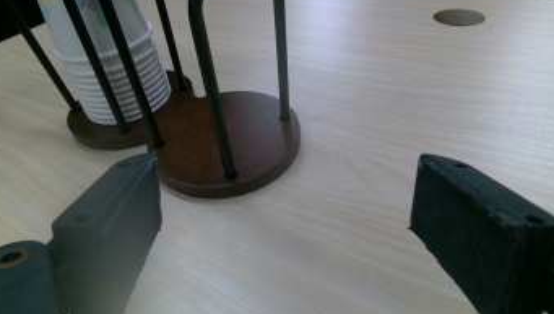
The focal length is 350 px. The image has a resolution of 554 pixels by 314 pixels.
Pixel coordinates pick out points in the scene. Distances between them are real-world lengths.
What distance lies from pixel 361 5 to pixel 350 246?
0.35 metres

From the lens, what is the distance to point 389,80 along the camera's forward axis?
298 millimetres

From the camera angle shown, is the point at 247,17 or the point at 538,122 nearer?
the point at 538,122

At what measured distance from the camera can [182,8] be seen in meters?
0.49

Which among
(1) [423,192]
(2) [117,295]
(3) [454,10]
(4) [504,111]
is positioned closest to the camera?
(2) [117,295]

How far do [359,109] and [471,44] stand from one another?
0.15 metres

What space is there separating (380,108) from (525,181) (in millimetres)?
102

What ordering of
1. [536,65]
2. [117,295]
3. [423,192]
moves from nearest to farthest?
[117,295]
[423,192]
[536,65]

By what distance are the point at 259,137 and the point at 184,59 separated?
0.592 ft

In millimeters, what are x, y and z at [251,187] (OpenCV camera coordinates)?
(-16, 19, 213)

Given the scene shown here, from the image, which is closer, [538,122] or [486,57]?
[538,122]

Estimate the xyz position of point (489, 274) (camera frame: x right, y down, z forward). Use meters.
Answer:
(0.043, 0.024, 0.075)

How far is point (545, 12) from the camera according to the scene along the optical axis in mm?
369

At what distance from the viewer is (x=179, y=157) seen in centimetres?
23.0

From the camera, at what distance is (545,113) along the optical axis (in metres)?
0.25

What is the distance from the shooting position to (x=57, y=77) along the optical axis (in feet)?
0.86

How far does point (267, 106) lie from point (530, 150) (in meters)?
0.17

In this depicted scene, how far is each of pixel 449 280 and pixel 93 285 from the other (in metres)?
0.15

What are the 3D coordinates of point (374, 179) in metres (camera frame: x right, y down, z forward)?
(0.058, 0.014, 0.216)

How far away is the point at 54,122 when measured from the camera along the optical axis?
0.30 meters

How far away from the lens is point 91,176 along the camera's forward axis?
0.24 metres

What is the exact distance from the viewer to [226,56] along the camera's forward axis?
36.5 cm

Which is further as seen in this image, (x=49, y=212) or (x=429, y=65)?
(x=429, y=65)
